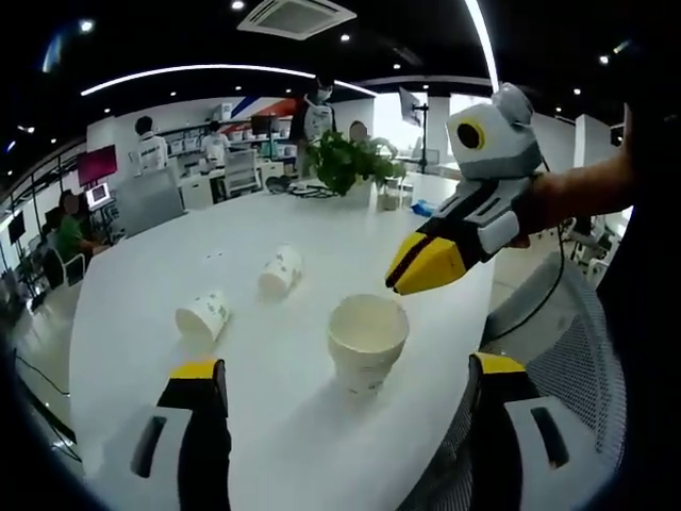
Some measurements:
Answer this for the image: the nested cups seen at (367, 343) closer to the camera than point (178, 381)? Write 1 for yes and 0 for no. 0
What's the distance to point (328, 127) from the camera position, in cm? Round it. approx. 162 centimeters
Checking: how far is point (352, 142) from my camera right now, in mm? approx. 795 millimeters
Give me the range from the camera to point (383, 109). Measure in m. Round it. approx. 5.16 meters
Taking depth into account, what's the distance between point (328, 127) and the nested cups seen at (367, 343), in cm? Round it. approx. 182 centimeters
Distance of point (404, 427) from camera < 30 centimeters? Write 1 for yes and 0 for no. 1
